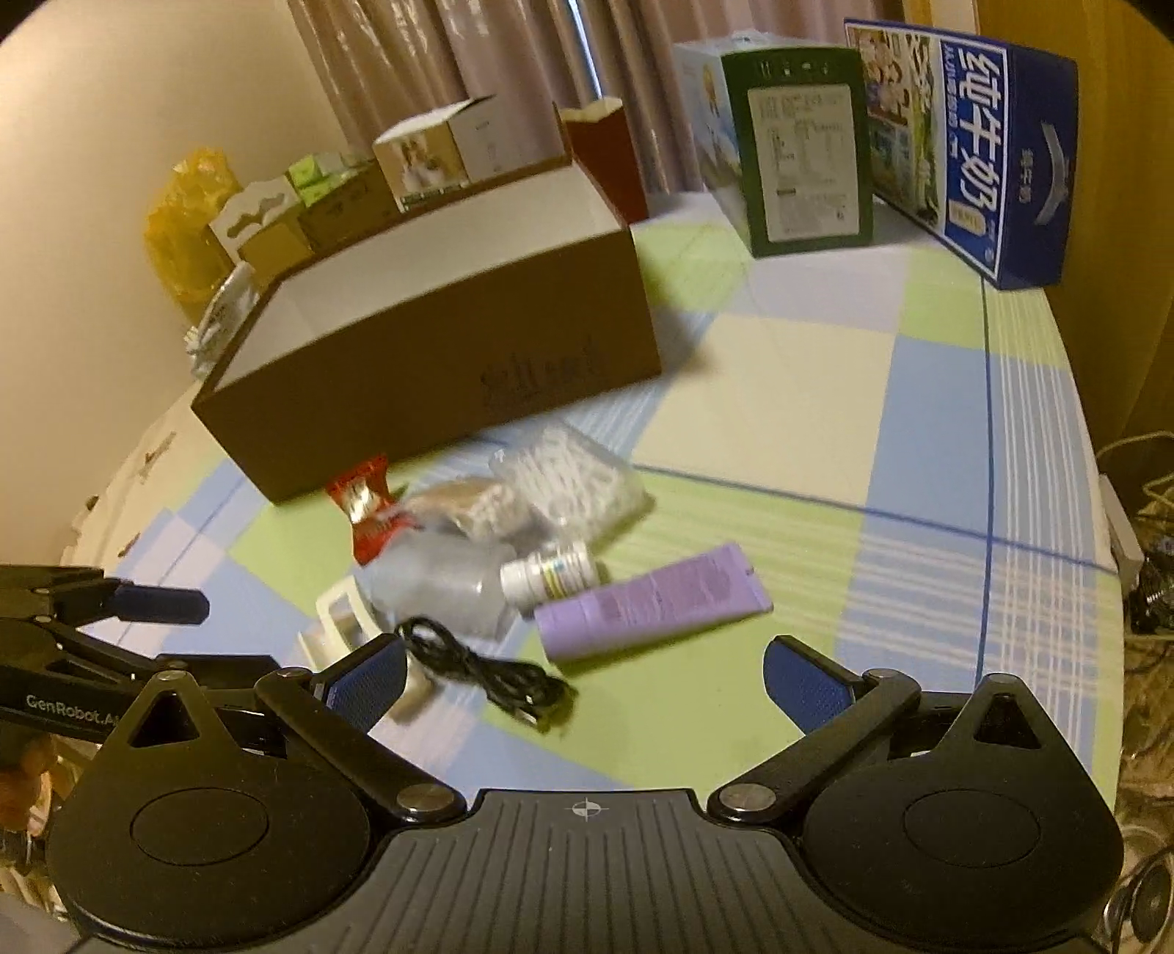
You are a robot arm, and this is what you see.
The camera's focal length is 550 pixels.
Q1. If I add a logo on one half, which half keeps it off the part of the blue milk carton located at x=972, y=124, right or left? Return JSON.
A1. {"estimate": "left"}

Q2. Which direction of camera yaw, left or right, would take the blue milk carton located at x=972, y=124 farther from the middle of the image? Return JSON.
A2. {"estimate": "left"}

